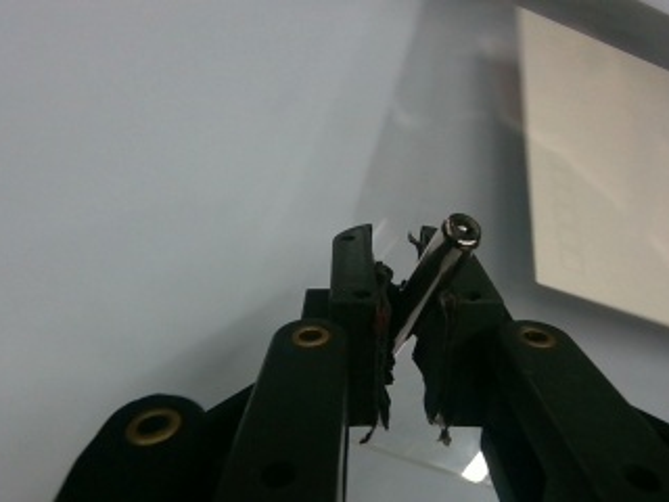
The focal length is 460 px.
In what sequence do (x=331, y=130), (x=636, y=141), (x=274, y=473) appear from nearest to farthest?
(x=274, y=473) → (x=331, y=130) → (x=636, y=141)

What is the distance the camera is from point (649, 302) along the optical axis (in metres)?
0.19

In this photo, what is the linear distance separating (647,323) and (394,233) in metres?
0.11

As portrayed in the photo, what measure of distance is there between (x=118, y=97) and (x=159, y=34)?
0.184 ft

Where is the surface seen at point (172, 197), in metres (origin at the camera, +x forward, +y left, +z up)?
(0.188, 0.066, 0.022)

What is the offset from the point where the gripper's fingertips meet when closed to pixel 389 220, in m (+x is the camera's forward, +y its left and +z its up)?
(0.084, -0.009, 0.015)

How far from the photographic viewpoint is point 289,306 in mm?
167

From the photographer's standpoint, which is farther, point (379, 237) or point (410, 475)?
point (379, 237)

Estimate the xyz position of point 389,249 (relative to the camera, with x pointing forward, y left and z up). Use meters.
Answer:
(0.186, -0.023, 0.000)

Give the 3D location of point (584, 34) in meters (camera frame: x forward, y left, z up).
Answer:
(0.317, -0.180, 0.156)

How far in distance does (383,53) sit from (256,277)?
169mm

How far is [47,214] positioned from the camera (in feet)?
0.58

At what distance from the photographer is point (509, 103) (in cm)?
25.6

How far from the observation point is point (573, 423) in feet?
0.17

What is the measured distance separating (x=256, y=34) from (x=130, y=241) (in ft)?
0.50

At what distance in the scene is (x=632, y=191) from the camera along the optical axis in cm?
22.6

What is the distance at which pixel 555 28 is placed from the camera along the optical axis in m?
0.32

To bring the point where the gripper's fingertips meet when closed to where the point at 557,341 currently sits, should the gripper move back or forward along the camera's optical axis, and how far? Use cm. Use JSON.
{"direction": "back", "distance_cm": 4.2}

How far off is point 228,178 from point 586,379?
166 millimetres

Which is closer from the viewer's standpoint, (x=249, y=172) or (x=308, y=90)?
(x=249, y=172)

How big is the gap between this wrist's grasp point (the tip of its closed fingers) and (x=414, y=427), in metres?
0.07

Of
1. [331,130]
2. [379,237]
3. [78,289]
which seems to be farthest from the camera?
[331,130]

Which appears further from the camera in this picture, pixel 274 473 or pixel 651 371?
pixel 651 371

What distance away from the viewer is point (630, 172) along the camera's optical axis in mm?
235

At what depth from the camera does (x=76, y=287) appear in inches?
6.34

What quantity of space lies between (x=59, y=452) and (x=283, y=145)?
0.14m

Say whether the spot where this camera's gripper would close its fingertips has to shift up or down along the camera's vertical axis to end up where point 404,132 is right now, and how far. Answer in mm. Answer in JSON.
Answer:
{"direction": "up", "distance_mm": 62}
